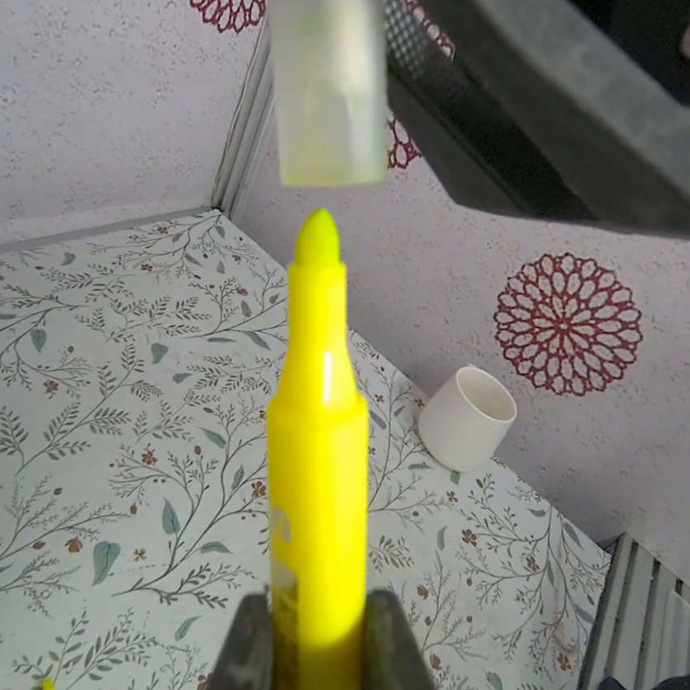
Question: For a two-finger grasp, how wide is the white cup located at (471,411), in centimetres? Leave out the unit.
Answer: 11.6

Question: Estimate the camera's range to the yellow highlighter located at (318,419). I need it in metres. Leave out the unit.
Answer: 0.075

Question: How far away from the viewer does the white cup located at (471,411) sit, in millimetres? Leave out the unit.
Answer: 614

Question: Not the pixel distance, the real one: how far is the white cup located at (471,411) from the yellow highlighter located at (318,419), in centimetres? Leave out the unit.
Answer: 57.1

